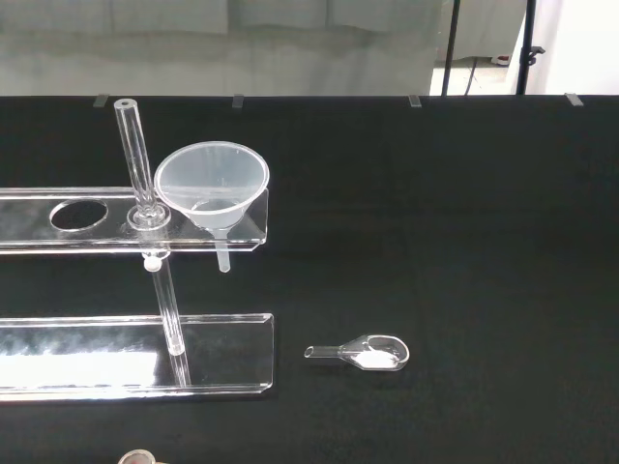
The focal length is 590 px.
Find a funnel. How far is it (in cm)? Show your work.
Pixel: (209, 181)
Edges: (190, 219), (262, 159)
Size in the image = √((262 − 190)² + (219 − 159)²) = 94 px
Actual size ≈ 7.8 cm
Depth = focal length × actual size / size in the image = 590 × 7.8 / 94 = 49.0 cm
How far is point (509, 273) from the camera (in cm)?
71.7
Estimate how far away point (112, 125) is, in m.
0.959
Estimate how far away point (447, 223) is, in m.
0.787
